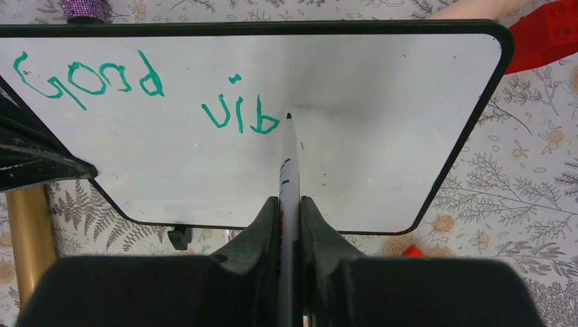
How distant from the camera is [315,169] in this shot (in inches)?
9.00

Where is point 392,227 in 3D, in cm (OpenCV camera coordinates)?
(10.0, 6.0, 29.0)

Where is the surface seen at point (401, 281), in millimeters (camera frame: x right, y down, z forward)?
(12, 12, 32)

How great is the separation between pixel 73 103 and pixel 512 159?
0.40 m

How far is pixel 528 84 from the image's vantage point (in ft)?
1.01

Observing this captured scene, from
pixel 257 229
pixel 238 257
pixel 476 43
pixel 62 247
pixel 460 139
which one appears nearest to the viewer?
pixel 238 257

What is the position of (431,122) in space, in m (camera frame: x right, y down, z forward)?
(0.089, -0.028, 0.186)

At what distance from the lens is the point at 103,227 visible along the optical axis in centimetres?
34.1

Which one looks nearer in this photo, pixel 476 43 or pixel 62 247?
pixel 476 43

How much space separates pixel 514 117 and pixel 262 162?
27.6 cm

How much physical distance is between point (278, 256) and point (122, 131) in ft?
0.55

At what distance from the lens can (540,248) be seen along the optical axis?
31.0 cm

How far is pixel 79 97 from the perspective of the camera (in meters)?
0.19

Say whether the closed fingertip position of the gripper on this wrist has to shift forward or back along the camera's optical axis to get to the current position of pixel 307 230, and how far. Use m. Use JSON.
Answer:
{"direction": "back", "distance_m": 0.050}

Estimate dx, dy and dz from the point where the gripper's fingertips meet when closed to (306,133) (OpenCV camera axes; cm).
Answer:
(1.1, -4.1, 5.0)

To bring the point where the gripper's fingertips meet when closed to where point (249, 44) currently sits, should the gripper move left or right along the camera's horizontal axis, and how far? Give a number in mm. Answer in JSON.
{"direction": "left", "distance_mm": 21}

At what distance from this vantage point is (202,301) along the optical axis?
1.40 inches

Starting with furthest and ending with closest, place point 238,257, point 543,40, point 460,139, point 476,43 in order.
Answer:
point 543,40
point 460,139
point 476,43
point 238,257

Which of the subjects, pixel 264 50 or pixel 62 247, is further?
pixel 62 247

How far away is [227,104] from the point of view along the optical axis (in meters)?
0.18

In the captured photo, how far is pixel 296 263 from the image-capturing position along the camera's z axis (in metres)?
0.10

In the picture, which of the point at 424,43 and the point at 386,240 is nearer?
the point at 424,43

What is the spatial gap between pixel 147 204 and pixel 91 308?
0.28 m

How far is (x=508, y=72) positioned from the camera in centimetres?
30.6

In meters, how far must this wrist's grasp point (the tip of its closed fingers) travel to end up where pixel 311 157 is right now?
0.07

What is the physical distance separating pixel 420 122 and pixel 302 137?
77mm

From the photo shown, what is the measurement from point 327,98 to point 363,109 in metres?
0.02
